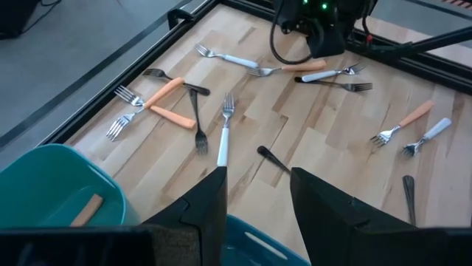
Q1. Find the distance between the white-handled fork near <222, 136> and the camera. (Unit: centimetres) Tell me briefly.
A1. The white-handled fork near <222, 136> sits 48.2 centimetres from the camera.

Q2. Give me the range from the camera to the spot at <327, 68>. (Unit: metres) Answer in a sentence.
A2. The spot at <327, 68> has a depth from the camera of 0.593 metres.

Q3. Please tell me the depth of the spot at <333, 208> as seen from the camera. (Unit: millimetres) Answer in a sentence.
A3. The range from the camera to the spot at <333, 208> is 69 millimetres.

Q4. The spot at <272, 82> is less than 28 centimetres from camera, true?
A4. No.

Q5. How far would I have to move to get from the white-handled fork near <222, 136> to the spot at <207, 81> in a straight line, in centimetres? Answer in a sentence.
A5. The segment joining the white-handled fork near <222, 136> and the spot at <207, 81> has a length of 15.9 centimetres.

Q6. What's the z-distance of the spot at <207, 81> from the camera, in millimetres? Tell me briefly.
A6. The spot at <207, 81> sits 563 millimetres from the camera.

